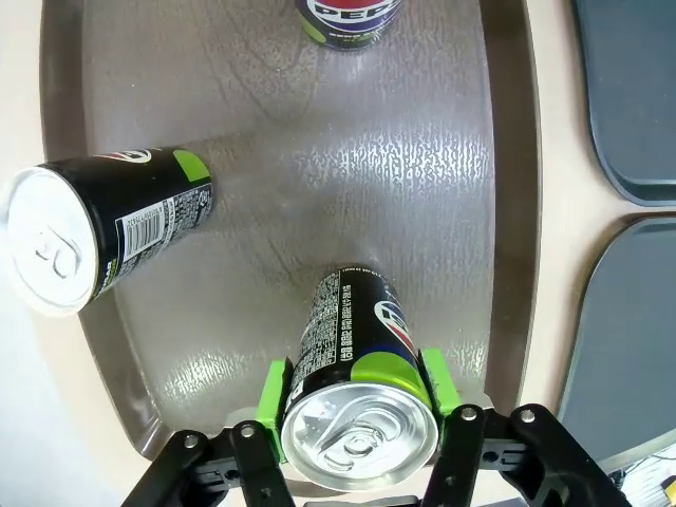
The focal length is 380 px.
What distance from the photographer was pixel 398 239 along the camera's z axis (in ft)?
0.718

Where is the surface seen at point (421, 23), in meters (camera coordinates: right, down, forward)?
(0.046, -0.130, 0.181)

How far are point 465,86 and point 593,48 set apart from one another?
100 millimetres

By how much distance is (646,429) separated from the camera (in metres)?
0.278

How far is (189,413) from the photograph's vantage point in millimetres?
263

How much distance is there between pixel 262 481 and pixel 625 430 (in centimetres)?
37.7

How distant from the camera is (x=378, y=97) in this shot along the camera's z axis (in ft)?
0.640

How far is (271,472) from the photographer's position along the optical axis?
0.087m

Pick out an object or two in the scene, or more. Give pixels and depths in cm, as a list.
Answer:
- black Pepsi can (354, 364): 11.2 cm

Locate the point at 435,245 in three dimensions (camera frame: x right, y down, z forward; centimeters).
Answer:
(5.7, -0.8, 22.0)

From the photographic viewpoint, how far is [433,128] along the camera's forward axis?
20.0cm

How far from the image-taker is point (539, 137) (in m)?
0.177

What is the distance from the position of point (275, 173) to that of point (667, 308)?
325 millimetres

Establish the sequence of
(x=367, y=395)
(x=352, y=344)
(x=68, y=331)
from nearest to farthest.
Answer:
(x=367, y=395)
(x=352, y=344)
(x=68, y=331)

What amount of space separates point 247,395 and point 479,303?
0.555ft

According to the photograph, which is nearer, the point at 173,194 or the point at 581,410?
the point at 173,194

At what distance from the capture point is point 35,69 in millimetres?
185

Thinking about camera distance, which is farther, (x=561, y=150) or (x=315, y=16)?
(x=561, y=150)
